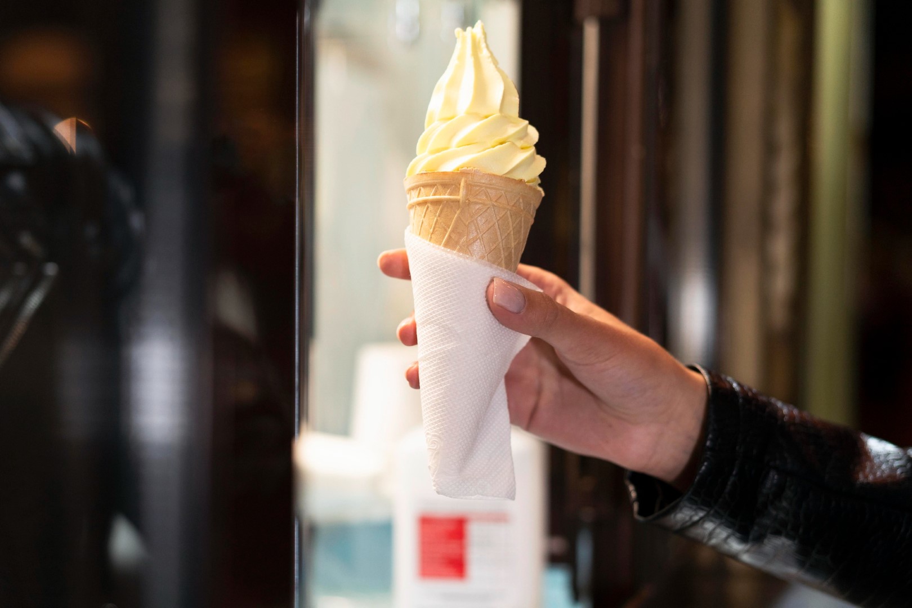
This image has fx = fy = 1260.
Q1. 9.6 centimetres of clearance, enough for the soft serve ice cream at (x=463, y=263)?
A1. yes

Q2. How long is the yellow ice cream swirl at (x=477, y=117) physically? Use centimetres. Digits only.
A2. 6.6

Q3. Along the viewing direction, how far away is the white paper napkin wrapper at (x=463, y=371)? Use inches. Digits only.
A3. 21.9

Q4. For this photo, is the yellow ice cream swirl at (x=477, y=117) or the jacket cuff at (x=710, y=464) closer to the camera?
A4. yellow ice cream swirl

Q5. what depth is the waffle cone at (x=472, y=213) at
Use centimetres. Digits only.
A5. 56.1

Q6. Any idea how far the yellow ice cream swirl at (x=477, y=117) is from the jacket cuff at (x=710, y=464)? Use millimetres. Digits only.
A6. 233

